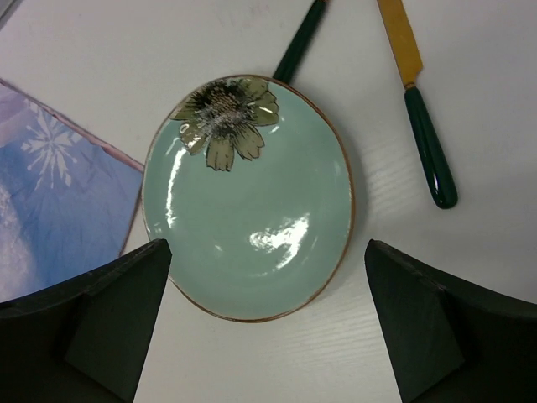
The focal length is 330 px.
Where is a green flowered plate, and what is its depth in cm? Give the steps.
Pixel: (248, 197)
Endpoints: (195, 90), (304, 305)
Apparent span = √((304 - 195)² + (305 - 90)²) = 241 px
True span ≈ 19.7 cm
Distance = focal length × true span / apparent span = 330 × 19.7 / 241 = 27.0 cm
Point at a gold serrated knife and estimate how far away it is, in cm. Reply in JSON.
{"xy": [405, 50], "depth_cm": 22.4}
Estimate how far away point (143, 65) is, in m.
0.337
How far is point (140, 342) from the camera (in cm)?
11.8
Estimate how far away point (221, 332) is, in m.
0.300
